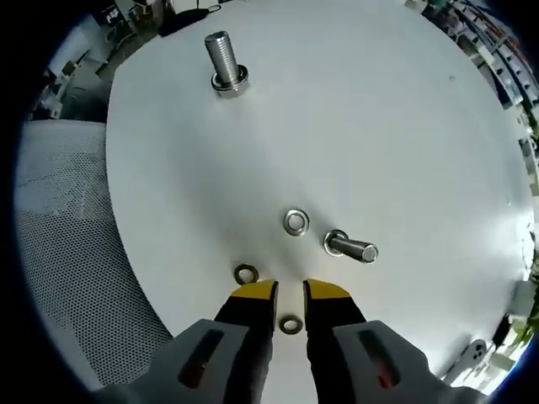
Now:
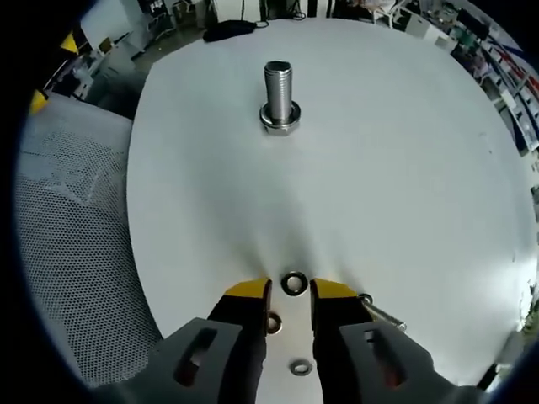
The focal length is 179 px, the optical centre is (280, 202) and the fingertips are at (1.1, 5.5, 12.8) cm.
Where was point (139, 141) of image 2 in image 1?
[114, 141]
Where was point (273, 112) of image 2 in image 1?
[222, 77]
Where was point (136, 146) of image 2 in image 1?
[111, 146]
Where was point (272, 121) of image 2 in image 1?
[222, 85]
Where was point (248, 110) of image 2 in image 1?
[203, 83]
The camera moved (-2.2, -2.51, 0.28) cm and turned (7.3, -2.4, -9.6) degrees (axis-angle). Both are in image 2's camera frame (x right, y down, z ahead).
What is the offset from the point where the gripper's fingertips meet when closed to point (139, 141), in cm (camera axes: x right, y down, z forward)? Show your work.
In image 1: (114, 141)
Lens distortion: too large to triangulate
Estimated depth ≈ 16.4 cm
Right of the camera ≈ -18.0 cm
Down from the camera ≈ -7.8 cm
Offset = (right, down, depth) - fingertips = (-18.0, -7.8, 16.4) - (1.1, 5.5, 12.8) = (-19.1, -13.3, 3.6) cm
Would closing now pinch that exact spot? no
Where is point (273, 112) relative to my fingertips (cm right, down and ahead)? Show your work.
In image 1: (222, 77)
Lens distortion: too large to triangulate
Estimated depth ≈ 13.4 cm
Right of the camera ≈ -0.6 cm
Down from the camera ≈ -7.5 cm
Offset = (right, down, depth) - fingertips = (-0.6, -7.5, 13.4) - (1.1, 5.5, 12.8) = (-1.7, -13.0, 0.6) cm
Would closing now pinch that exact spot? no
